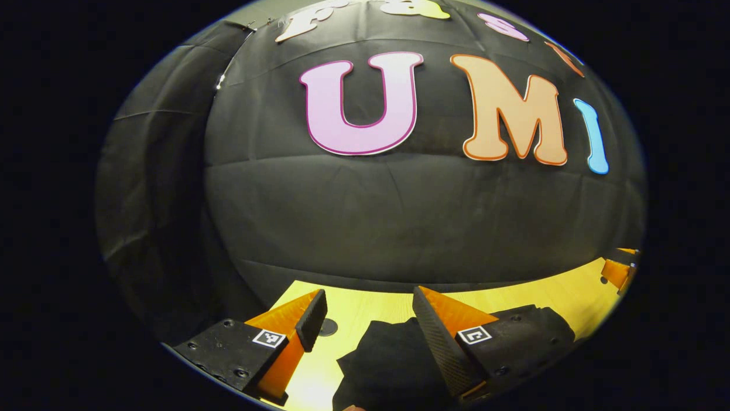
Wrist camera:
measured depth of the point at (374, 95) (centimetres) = 32.4
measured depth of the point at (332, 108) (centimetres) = 35.2
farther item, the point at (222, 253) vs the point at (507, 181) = point at (222, 253)
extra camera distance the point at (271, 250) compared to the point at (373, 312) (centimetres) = 15.2
